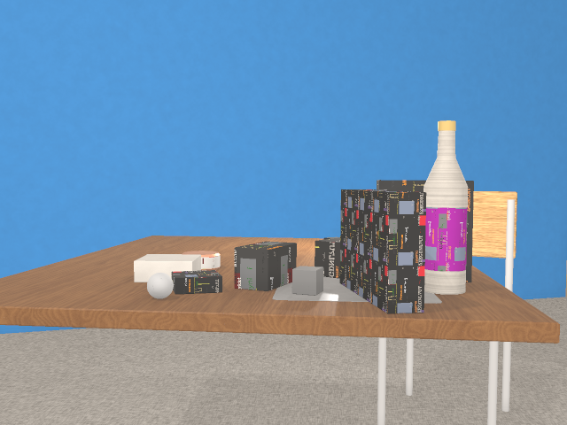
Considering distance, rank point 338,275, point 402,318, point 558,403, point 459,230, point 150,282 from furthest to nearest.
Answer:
point 558,403 → point 338,275 → point 459,230 → point 150,282 → point 402,318

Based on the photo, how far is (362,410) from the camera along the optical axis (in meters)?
2.376

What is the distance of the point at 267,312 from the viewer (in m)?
0.913

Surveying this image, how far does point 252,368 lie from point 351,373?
0.464 m

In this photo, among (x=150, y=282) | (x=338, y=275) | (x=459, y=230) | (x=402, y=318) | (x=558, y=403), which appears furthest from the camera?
(x=558, y=403)

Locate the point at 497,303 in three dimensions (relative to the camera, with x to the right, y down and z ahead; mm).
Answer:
(346, 147, 993)

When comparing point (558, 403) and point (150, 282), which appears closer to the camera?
point (150, 282)

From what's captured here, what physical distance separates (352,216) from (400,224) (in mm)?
193

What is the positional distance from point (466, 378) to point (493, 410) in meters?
0.761

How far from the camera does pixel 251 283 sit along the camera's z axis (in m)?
1.090

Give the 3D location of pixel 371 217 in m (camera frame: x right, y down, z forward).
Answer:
(0.140, 0.008, 0.975)

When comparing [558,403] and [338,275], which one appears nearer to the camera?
[338,275]

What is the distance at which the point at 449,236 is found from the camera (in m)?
1.056

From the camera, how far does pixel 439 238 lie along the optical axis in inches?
41.75

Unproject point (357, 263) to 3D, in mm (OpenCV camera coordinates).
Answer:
(127, 87, 1052)

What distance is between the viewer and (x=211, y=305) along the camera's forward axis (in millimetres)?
955

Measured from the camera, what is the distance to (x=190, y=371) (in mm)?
2842

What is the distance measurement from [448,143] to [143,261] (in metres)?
0.599

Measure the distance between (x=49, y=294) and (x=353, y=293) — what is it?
51.8cm

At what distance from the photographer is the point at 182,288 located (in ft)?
3.440

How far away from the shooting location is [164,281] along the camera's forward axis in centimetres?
99.2

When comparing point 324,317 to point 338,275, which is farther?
point 338,275

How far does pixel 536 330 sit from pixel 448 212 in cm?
26.6
